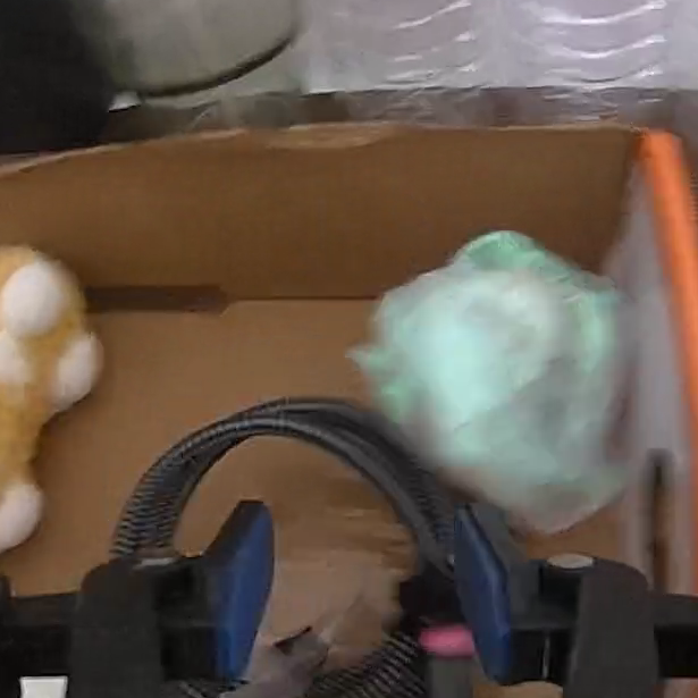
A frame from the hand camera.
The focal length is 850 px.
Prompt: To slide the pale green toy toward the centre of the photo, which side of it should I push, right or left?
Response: Right.

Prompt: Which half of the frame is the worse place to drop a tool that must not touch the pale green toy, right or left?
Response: Right.

